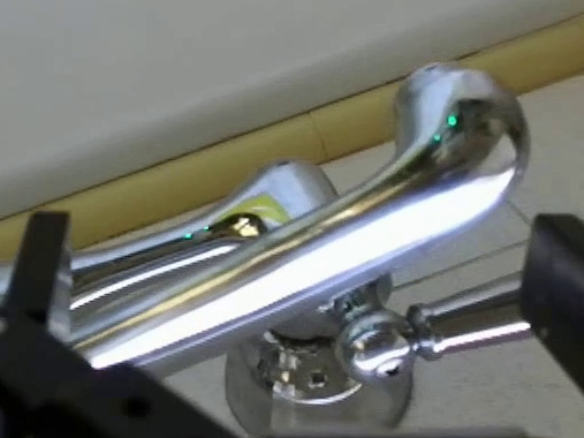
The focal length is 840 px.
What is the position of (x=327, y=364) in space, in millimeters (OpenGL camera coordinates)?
(12, -52, -317)

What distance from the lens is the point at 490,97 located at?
0.21m

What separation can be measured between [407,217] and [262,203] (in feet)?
0.26

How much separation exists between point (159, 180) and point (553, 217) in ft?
0.95

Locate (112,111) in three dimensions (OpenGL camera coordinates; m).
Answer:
(-0.093, 0.056, -0.431)

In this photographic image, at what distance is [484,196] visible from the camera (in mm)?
207

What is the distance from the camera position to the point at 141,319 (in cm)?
20.9

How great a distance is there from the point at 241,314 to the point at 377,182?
46 mm

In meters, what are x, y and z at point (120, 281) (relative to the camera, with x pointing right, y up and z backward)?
(-0.055, -0.020, -0.267)

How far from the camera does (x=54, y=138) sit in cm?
42.3

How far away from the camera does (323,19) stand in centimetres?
46.5

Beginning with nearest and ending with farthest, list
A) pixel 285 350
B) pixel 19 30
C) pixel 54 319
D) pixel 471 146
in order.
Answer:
pixel 54 319
pixel 471 146
pixel 285 350
pixel 19 30

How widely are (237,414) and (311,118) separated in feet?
0.57

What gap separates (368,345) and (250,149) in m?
0.21

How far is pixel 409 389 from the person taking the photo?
33.4 centimetres

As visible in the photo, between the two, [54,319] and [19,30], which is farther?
[19,30]

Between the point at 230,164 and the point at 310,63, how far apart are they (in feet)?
0.23

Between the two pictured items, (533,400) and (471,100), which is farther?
(533,400)

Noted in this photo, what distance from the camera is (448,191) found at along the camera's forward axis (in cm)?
20.6

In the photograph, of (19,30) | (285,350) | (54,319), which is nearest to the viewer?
(54,319)

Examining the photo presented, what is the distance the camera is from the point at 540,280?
16.6 centimetres

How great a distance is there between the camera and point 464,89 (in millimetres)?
211

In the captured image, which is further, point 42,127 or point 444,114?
point 42,127
